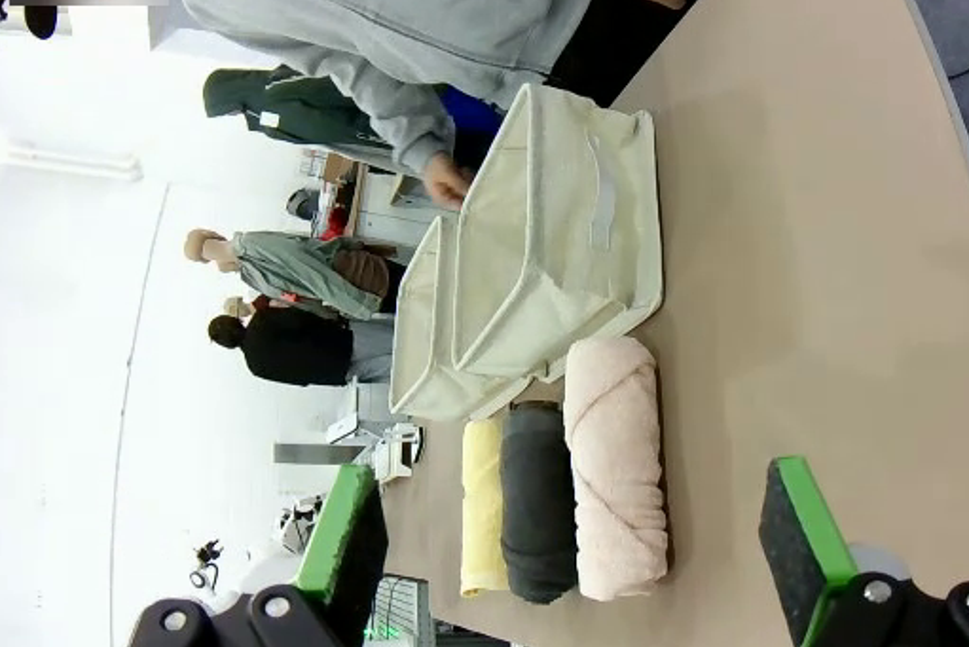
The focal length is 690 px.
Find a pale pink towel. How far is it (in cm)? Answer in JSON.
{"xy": [611, 414], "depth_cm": 54.1}
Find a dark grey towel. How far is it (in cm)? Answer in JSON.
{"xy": [535, 462], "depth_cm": 67.1}
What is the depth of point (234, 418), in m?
4.45
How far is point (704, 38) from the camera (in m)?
0.60
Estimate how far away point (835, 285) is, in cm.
41.6
